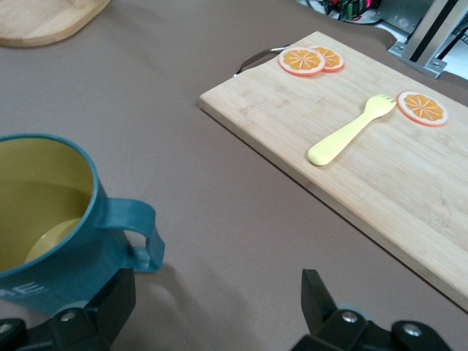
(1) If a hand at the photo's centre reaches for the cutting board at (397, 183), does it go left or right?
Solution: right
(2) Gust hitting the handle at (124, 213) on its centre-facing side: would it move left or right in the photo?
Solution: left
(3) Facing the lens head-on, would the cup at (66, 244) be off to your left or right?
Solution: right
